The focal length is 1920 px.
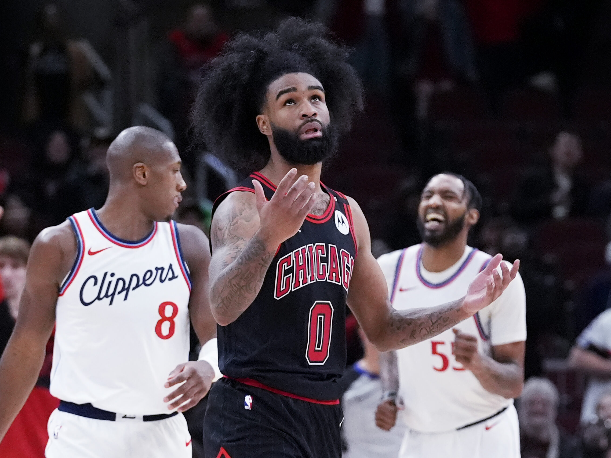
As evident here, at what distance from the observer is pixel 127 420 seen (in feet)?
27.9

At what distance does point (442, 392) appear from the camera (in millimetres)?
10456

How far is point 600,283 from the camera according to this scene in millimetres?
17309

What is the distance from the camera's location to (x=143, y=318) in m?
8.61

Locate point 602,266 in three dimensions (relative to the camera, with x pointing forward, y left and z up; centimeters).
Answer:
(2100, -324, -40)

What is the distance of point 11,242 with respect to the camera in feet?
40.5

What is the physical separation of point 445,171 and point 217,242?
575 inches

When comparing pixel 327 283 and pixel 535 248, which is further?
pixel 535 248

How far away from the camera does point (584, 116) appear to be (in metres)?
26.0

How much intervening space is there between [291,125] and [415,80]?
63.0ft

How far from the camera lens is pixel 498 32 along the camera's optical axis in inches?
1027

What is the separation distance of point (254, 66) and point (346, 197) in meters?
0.70

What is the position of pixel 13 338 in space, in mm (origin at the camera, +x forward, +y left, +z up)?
(8619, 1310, -491)

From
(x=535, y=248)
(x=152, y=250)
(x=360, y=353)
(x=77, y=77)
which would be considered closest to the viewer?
(x=152, y=250)

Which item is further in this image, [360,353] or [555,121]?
[555,121]

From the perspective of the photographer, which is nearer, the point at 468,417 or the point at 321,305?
the point at 321,305

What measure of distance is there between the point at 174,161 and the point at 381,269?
116cm

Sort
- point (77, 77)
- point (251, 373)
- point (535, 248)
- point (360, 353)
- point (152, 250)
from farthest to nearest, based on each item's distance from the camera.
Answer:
point (77, 77) → point (535, 248) → point (360, 353) → point (152, 250) → point (251, 373)

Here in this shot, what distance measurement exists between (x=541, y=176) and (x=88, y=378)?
12.8 metres

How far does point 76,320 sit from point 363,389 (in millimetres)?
5167

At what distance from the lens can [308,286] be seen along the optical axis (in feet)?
24.4

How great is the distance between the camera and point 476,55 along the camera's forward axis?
26854mm

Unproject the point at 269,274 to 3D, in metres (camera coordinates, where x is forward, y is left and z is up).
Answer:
(7.34, 0.14, -0.17)
